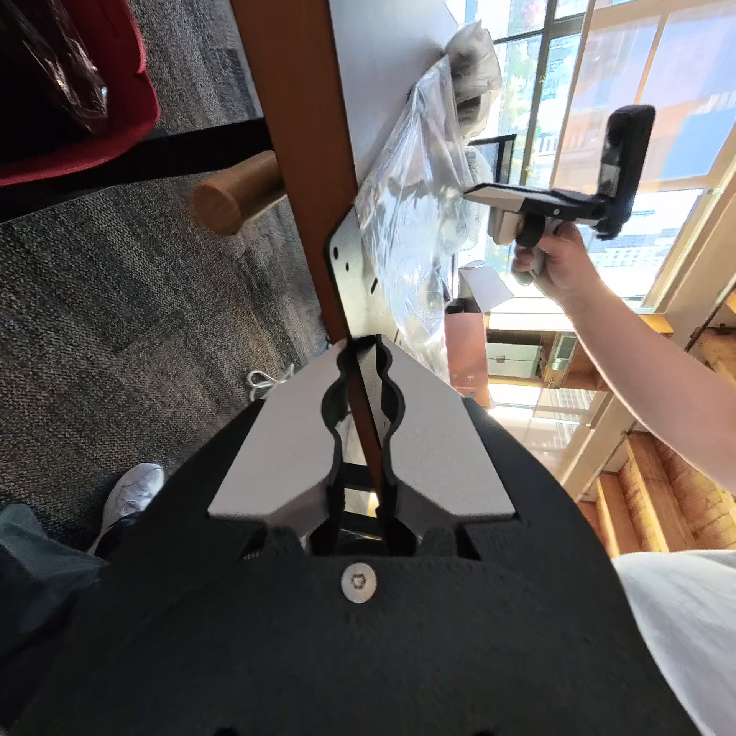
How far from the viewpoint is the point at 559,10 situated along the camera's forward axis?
7.712 feet

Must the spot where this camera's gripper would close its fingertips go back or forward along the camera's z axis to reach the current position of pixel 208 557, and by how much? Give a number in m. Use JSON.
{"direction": "back", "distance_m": 0.096}

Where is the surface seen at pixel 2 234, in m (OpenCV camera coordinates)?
(-0.611, -0.223, 0.516)

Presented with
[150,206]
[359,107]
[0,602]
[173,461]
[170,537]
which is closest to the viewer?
[170,537]

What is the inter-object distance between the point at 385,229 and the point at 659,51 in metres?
3.887

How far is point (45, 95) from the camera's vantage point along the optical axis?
42.1cm

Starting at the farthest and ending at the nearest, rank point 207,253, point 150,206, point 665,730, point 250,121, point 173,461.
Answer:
point 207,253 → point 173,461 → point 150,206 → point 250,121 → point 665,730

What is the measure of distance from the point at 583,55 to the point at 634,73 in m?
0.426

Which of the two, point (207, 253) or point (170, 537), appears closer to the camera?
point (170, 537)

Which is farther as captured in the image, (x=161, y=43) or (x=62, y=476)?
(x=161, y=43)

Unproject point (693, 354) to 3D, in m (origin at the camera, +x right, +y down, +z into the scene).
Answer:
(3.774, -0.162, 3.579)

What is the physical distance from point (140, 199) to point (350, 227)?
88.7cm

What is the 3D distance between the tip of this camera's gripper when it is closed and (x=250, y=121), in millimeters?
436

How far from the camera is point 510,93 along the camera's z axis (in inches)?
107.92

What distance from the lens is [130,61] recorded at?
448 mm

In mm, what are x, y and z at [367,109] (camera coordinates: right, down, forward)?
(0, -105, 125)

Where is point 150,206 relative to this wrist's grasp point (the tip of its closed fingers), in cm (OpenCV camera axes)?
(-53.1, -38.0, 60.1)

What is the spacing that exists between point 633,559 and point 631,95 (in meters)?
3.793

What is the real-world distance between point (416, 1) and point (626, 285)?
4.490 m

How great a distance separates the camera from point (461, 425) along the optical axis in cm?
8.6

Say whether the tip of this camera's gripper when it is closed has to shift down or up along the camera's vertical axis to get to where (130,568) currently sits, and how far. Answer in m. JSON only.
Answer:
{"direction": "down", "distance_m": 0.051}

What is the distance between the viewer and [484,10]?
245.4 centimetres

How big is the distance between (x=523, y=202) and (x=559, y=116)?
3519mm

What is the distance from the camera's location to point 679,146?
8.674 ft

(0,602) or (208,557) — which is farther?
(0,602)

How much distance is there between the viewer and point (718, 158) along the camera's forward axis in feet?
8.547

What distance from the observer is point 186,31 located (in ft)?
2.699
